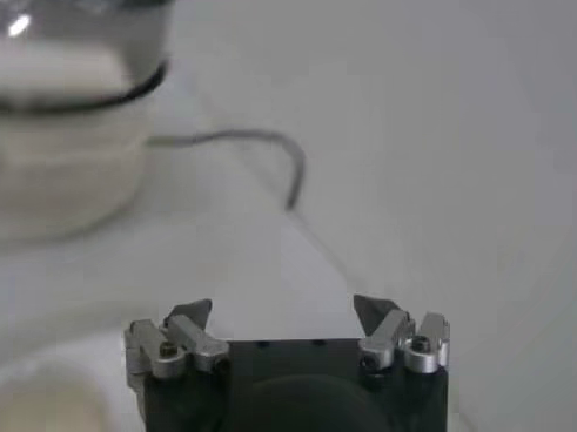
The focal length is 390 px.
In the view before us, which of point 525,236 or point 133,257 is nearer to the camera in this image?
point 525,236

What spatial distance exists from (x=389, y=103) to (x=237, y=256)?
0.235m

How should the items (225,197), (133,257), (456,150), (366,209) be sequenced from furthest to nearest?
(225,197) > (366,209) > (133,257) > (456,150)

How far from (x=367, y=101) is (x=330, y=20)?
0.100 meters

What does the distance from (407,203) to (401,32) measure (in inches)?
6.47

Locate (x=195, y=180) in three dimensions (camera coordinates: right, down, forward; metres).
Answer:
(-0.129, -0.049, 0.532)

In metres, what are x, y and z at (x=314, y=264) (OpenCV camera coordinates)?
(0.032, 0.062, 0.492)

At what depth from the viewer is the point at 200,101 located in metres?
0.663

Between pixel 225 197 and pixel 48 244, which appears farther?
pixel 225 197

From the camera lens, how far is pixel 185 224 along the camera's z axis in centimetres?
46.0

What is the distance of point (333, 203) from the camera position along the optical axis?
477mm

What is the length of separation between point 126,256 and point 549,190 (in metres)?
0.386

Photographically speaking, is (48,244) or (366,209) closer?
(48,244)

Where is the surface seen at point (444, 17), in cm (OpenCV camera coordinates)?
(13.4, -17.1, 33.8)

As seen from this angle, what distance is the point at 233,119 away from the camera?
60.0 centimetres

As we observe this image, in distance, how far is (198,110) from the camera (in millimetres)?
670

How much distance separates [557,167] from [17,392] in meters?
0.420

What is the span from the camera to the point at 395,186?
0.408 m

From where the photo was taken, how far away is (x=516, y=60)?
306mm

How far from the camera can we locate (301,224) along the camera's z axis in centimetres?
52.7

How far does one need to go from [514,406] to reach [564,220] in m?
0.178

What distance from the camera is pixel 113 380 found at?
0.928 ft

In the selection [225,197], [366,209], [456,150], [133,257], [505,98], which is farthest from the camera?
[225,197]
